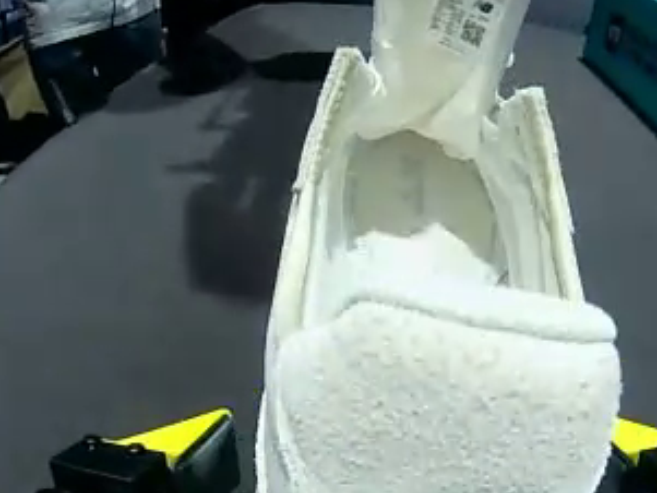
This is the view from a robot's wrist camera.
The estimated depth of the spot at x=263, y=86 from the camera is 46 cm.
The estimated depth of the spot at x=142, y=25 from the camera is 108 cm.
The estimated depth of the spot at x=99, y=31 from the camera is 102 cm.
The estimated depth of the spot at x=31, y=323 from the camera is 21 cm.
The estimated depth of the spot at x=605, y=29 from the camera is 51 cm.
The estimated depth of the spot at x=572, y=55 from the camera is 62 cm.
